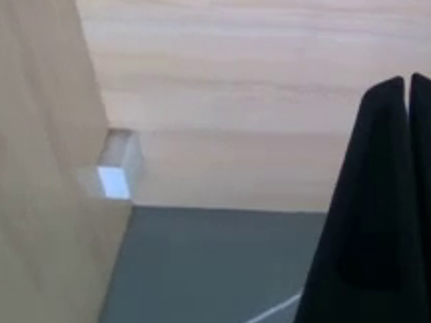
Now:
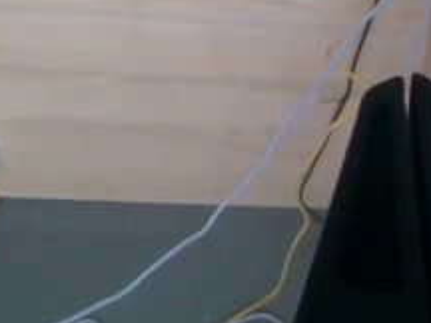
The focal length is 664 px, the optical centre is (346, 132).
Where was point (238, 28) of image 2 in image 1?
[411, 40]
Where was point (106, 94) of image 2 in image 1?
[265, 104]
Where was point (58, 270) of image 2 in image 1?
[205, 276]
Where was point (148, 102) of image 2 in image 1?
[304, 111]
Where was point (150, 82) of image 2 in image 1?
[311, 92]
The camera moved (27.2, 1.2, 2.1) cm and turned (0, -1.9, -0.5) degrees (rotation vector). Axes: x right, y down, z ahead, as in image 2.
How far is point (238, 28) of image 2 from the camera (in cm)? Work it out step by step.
In image 1: (411, 40)
Lens distortion: small
Corrected for the turn = (411, 40) rotated by (0, 1.9, 0.5) degrees = (434, 40)
Shift in x = 434 - 238 = 196 px
Pixels from centre = 434 - 346 = 88 px
Depth = (focal length * move right - pixels from centre * move ahead) / shift = (664 * 27.2 - 88 * 2.1) / 196 = (18060.8 - 184.8) / 196 = 17876 / 196 = 91.2 cm
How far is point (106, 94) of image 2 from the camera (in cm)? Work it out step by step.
In image 1: (265, 104)
Lens distortion: small
Corrected for the turn = (265, 104) rotated by (0, 1.9, 0.5) degrees = (288, 103)
Shift in x = 288 - 106 = 182 px
Pixels from centre = 288 - 346 = -58 px
Depth = (focal length * move right - pixels from centre * move ahead) / shift = (664 * 27.2 - (-58) * 2.1) / 182 = (18060.8 - (-121.8)) / 182 = 18182.6 / 182 = 99.9 cm
